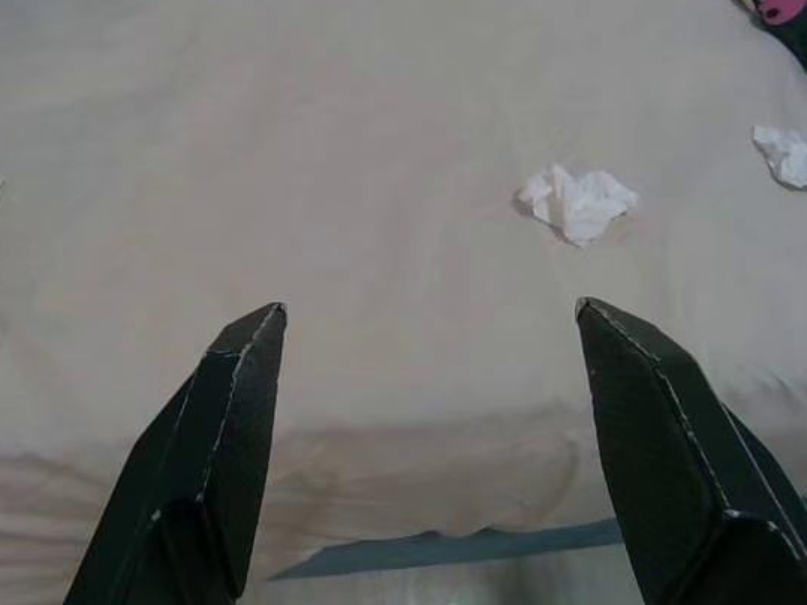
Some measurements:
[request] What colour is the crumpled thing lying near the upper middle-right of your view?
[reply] White
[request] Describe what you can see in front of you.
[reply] A pale, slightly wrinkled sheet covers most of the view, with crumpled pieces of thin paper-like material lying on the right side. Two gripper fingers reach in from the bottom corners, and a dark item with a pink patch is partly visible in the top right corner. A grey-blue strip shows along the bottom edge of the sheet.
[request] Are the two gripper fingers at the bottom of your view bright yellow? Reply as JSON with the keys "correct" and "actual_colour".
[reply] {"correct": false, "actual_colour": "black"}
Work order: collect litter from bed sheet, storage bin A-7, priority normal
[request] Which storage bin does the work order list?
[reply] The work order lists storage bin A-7.
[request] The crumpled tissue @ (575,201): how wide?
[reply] roughly 57 mm
